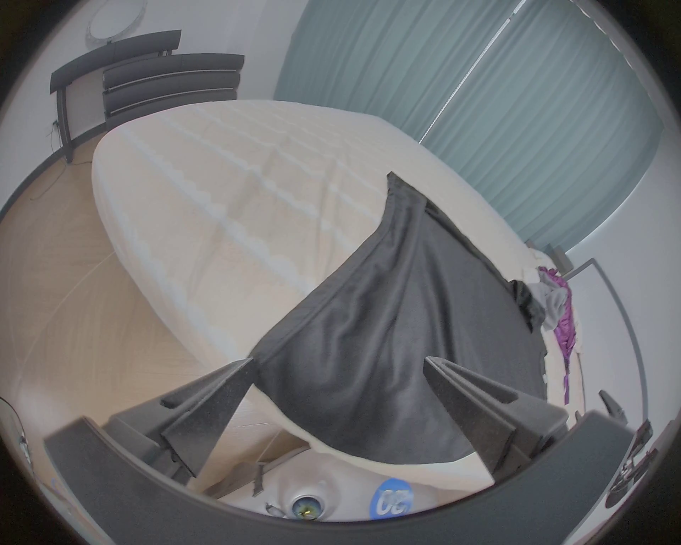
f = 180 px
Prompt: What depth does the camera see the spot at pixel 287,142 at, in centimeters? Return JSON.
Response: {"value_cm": 27.3}

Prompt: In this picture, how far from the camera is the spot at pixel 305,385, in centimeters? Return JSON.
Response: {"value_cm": 10.2}

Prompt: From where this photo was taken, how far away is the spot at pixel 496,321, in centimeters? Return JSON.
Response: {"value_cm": 24.5}

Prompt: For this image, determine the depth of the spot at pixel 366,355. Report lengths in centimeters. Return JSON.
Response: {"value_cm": 12.9}

